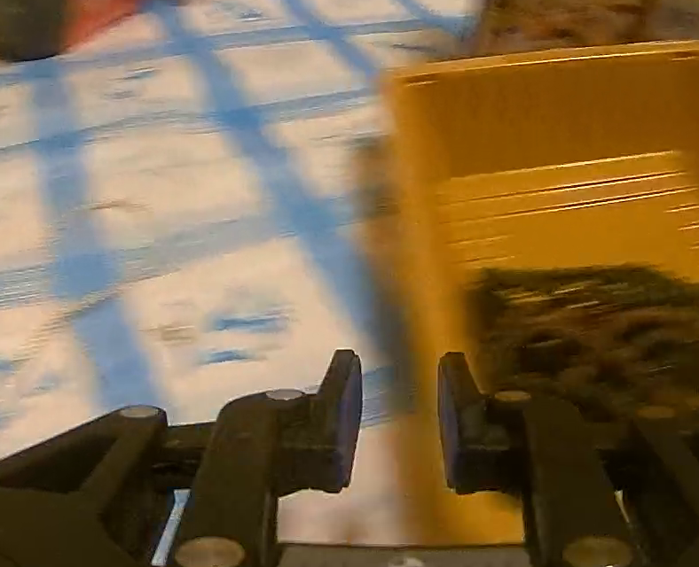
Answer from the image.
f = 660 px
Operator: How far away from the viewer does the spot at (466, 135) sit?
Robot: Roughly 36.3 cm.
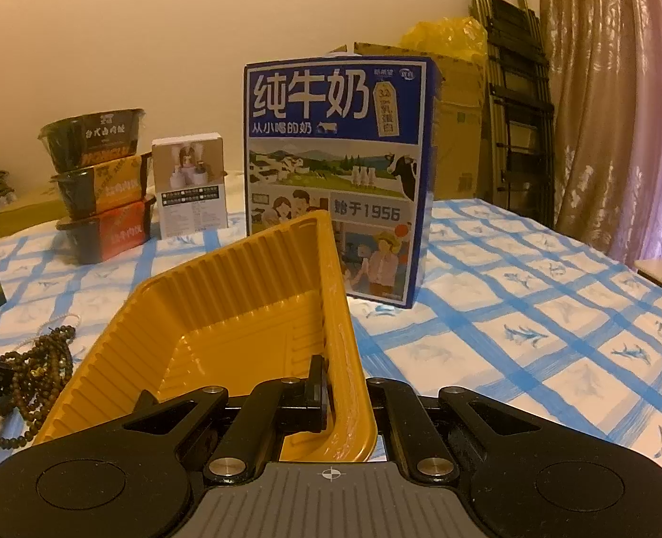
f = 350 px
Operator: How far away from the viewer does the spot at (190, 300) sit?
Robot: Roughly 29.8 cm.
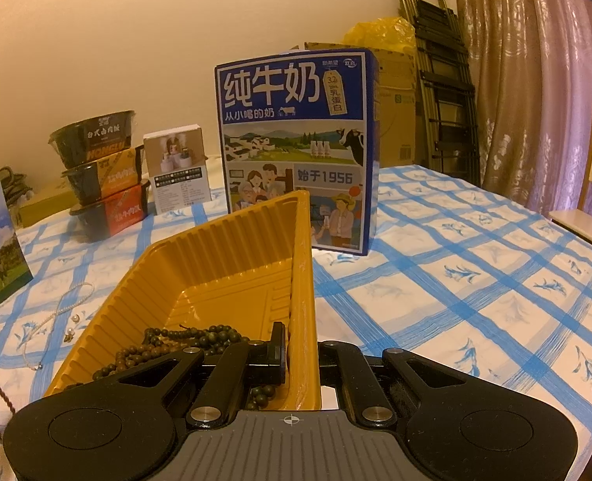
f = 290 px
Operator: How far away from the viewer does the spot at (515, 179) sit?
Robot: Roughly 128.2 cm.
